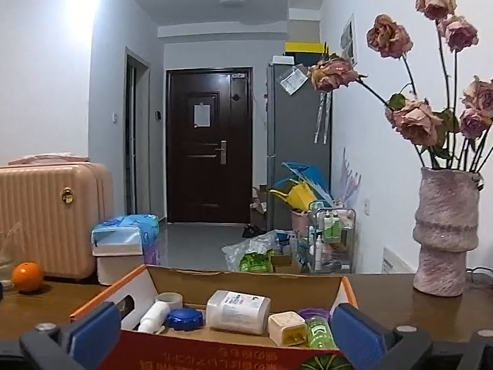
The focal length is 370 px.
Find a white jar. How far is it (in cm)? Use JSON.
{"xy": [238, 312], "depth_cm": 50.9}
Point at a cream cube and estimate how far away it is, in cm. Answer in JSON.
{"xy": [287, 328], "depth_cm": 47.0}
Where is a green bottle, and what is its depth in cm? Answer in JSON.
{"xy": [319, 332], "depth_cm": 45.1}
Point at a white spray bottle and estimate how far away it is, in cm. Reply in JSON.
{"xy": [154, 317], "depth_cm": 51.4}
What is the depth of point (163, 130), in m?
4.96
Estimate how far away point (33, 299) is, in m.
0.61
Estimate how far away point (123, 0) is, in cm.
322.4
